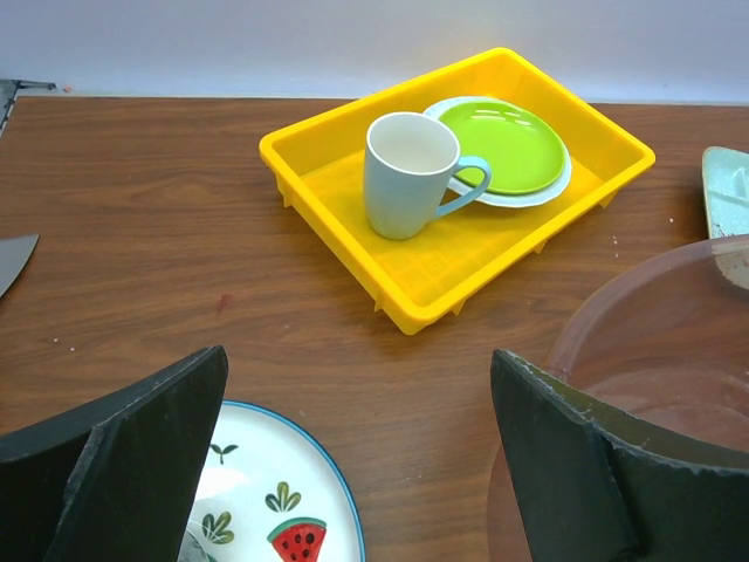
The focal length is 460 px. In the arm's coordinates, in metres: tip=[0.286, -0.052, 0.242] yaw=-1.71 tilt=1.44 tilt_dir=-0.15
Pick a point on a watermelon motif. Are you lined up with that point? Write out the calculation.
Watermelon motif: pixel (297, 537)
Going straight down, the gripper lands at: (337, 475)
Gap right in the image ~ -0.022 m
Gap up in the image ~ -0.034 m
Image right, in the arm's axes = (cos(yaw), sin(yaw)) = (cos(-1.71), sin(-1.71)) = (-0.139, -0.990)
Image up, in the arm's axes = (-sin(yaw), cos(yaw)) = (0.990, -0.139)
Move = gap right * image right + gap up * image up = -0.022 * (-0.139, -0.990) + (-0.034) * (0.990, -0.139) = (-0.031, 0.027) m
New position = tip + move = (0.286, -0.052) + (-0.031, 0.027) = (0.255, -0.025) m
Length of the move = sqrt((-0.031)**2 + 0.027**2) = 0.041 m
Lined up (within 0.02 m)? 0.041 >= 0.02, so no
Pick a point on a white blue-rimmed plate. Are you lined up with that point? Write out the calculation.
White blue-rimmed plate: pixel (274, 500)
Going straight down, the gripper lands at: (337, 475)
Gap right in the image ~ -0.039 m
Gap up in the image ~ -0.014 m
Image right, in the arm's axes = (cos(yaw), sin(yaw)) = (cos(-1.71), sin(-1.71)) = (-0.139, -0.990)
Image up, in the arm's axes = (-sin(yaw), cos(yaw)) = (0.990, -0.139)
Move = gap right * image right + gap up * image up = -0.039 * (-0.139, -0.990) + (-0.014) * (0.990, -0.139) = (-0.008, 0.041) m
New position = tip + move = (0.286, -0.052) + (-0.008, 0.041) = (0.278, -0.011) m
Length of the move = sqrt((-0.008)**2 + 0.041**2) = 0.042 m
Lined up (within 0.02 m)? 0.042 >= 0.02, so no
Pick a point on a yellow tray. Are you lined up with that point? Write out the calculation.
Yellow tray: pixel (423, 278)
Going straight down, the gripper lands at: (337, 475)
Gap right in the image ~ 0.075 m
Gap up in the image ~ 0.195 m
Image right, in the arm's axes = (cos(yaw), sin(yaw)) = (cos(-1.71), sin(-1.71)) = (-0.139, -0.990)
Image up, in the arm's axes = (-sin(yaw), cos(yaw)) = (0.990, -0.139)
Move = gap right * image right + gap up * image up = 0.075 * (-0.139, -0.990) + 0.195 * (0.990, -0.139) = (0.183, -0.101) m
New position = tip + move = (0.286, -0.052) + (0.183, -0.101) = (0.469, -0.153) m
Length of the move = sqrt(0.183**2 + (-0.101)**2) = 0.209 m
Lined up (within 0.02 m)? 0.209 >= 0.02, so no
